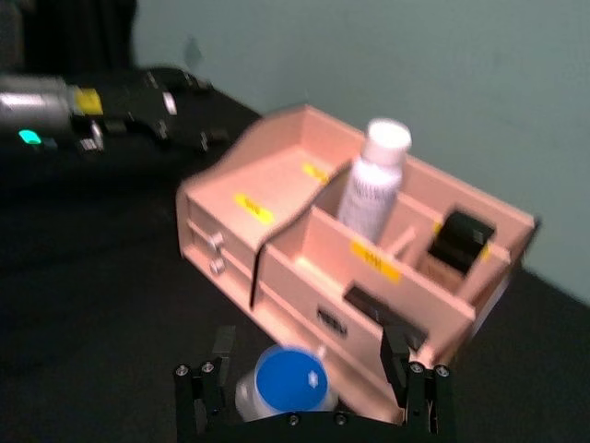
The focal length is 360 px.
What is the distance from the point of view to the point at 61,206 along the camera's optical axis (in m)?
0.44

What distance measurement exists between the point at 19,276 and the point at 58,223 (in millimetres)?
80

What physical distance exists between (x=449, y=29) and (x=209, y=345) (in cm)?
45.4

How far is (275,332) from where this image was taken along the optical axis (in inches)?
13.49

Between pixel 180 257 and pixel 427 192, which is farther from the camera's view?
pixel 180 257

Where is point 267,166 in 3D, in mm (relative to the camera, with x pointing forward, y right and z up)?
(420, -29, 64)

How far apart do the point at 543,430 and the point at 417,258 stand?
0.18 metres

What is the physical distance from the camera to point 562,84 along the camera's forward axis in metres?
0.39

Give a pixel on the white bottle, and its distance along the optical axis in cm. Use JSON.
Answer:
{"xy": [374, 183], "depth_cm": 29.0}

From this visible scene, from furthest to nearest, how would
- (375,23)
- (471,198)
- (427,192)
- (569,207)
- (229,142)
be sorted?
1. (229,142)
2. (375,23)
3. (569,207)
4. (427,192)
5. (471,198)

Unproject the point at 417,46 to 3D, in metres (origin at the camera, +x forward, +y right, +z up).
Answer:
(0.477, 0.165, 0.232)

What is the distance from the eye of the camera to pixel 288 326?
0.34 meters

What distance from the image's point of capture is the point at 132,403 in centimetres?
28.1

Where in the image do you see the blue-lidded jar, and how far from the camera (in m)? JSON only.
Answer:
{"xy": [282, 382], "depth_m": 0.257}

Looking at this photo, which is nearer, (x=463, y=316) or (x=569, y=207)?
(x=463, y=316)

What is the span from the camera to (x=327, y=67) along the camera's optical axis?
0.58 m

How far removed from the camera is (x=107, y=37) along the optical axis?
34.10 inches

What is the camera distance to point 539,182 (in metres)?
0.44

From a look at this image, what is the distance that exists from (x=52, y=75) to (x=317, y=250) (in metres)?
0.91
